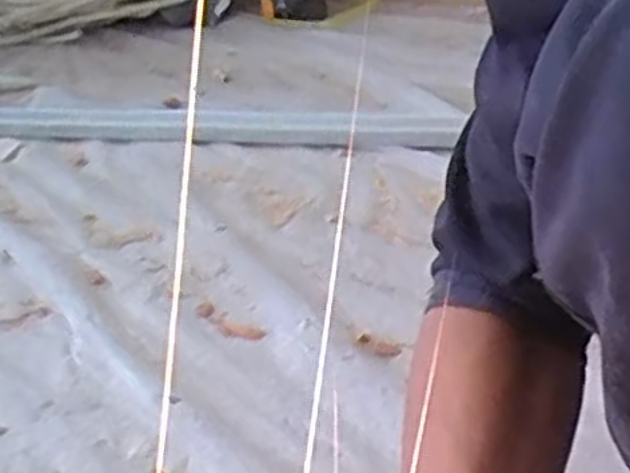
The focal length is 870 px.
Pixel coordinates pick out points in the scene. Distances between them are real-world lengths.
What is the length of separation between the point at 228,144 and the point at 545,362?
0.618 m

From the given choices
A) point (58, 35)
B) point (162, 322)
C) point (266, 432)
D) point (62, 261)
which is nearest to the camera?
point (266, 432)

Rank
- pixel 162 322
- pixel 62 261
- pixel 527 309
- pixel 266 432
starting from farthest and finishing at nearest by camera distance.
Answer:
pixel 62 261, pixel 162 322, pixel 266 432, pixel 527 309

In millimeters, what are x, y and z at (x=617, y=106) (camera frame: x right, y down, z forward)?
(62, -26, 181)

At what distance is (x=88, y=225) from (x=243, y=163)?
176 mm

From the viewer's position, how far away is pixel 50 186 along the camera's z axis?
0.892 meters

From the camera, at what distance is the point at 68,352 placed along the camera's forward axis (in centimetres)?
68.1

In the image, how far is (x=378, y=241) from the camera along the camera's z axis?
30.63 inches

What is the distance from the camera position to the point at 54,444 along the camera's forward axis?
59.8 cm

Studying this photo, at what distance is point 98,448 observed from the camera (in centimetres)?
59.5

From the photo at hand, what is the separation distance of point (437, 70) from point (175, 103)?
0.341 metres

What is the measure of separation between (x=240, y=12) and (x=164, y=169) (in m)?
0.419

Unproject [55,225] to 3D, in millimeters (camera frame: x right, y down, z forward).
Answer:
(-254, -11, 841)

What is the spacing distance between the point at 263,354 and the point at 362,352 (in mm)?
76

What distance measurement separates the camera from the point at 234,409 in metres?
0.619

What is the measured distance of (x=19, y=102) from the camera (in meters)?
1.048

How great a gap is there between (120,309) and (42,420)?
0.416 ft

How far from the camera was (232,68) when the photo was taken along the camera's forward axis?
1135 millimetres

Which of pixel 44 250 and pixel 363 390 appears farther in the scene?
pixel 44 250

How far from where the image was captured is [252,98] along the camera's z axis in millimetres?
1060

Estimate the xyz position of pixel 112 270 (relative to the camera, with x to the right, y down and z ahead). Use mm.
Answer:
(-179, 30, 763)

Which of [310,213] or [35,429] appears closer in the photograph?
[35,429]

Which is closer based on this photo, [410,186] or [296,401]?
[296,401]
